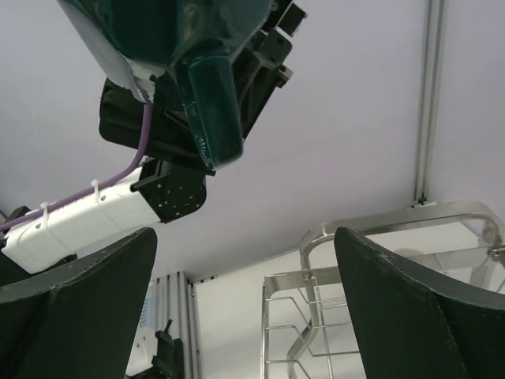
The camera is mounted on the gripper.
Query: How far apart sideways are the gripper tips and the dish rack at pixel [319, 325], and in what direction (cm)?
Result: Right by 9.1 cm
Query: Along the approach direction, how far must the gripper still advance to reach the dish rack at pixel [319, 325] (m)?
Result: Approximately 0.043 m
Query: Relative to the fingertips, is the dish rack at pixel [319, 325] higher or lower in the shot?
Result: Lower
